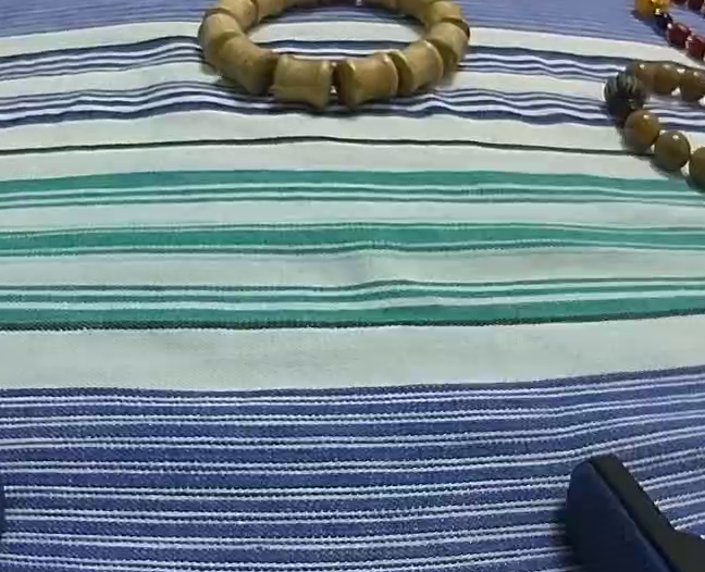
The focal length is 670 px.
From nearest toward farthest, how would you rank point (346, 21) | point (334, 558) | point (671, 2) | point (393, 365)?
point (334, 558)
point (393, 365)
point (346, 21)
point (671, 2)

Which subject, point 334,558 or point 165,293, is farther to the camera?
point 165,293

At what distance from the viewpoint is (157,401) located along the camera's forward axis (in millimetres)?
119

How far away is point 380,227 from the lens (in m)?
0.154

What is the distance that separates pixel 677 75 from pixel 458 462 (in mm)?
168

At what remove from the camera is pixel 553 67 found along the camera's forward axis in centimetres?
21.5

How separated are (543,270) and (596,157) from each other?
53 millimetres

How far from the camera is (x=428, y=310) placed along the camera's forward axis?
14.0cm

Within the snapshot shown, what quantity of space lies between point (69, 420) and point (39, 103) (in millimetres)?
111

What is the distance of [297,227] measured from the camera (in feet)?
0.500

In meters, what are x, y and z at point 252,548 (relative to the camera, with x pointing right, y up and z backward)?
(-0.015, -0.043, -0.103)

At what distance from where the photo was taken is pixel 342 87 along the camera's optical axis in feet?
0.600

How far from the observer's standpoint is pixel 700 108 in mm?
210

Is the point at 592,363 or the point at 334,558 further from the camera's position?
the point at 592,363

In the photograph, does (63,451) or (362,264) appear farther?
(362,264)

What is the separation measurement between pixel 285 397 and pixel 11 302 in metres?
0.063

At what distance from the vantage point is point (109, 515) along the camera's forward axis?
0.103m

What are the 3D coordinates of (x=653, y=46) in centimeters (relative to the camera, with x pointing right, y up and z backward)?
(12.3, 9.4, -23.8)

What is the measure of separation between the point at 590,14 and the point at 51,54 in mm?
211

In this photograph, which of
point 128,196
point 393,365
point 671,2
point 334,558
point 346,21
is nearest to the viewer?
point 334,558

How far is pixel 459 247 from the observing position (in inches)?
5.99

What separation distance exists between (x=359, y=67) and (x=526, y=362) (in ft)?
0.317

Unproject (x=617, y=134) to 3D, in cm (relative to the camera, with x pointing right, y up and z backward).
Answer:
(8.2, 4.6, -19.2)
